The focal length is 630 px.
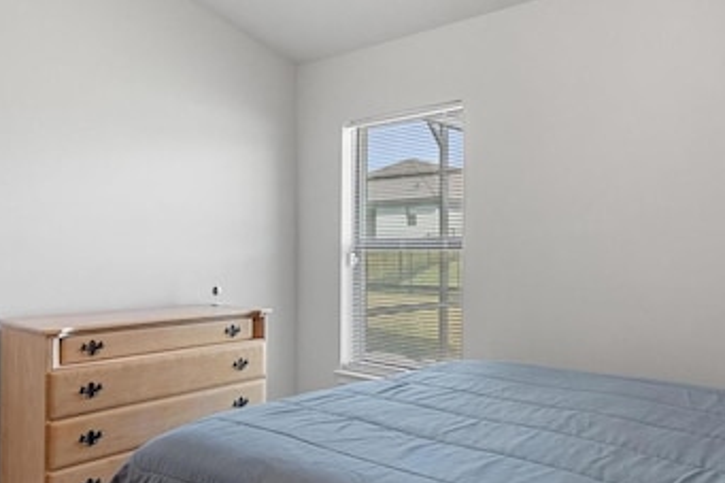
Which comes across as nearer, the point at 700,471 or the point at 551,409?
the point at 700,471

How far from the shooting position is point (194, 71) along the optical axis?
140 inches

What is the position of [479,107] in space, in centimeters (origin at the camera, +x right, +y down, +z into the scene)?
(58, -65, 306)

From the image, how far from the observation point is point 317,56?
12.7 feet

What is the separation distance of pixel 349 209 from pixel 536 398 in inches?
82.2

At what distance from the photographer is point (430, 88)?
3.29 metres

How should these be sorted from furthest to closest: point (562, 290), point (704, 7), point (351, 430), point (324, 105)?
point (324, 105)
point (562, 290)
point (704, 7)
point (351, 430)

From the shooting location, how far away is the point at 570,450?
1422 mm

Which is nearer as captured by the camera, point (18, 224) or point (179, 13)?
point (18, 224)

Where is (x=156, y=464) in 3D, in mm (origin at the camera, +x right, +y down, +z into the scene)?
(-500, 549, 1608)

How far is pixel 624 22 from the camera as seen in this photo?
2.55 meters

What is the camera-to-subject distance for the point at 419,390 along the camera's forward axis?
2.07 meters

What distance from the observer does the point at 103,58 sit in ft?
10.6

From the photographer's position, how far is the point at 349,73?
371 cm

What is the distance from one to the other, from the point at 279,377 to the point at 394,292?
930mm

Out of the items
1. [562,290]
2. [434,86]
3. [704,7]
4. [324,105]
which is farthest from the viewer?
[324,105]

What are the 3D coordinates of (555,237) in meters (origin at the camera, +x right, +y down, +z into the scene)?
(0.87, -0.02, 2.77)

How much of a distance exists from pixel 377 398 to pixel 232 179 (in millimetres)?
2093

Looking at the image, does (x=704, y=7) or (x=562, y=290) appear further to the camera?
(x=562, y=290)

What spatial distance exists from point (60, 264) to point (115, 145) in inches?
24.9

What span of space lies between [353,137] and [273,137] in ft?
1.63

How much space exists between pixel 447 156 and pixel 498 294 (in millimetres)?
793

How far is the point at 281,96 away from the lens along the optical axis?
3.96 metres
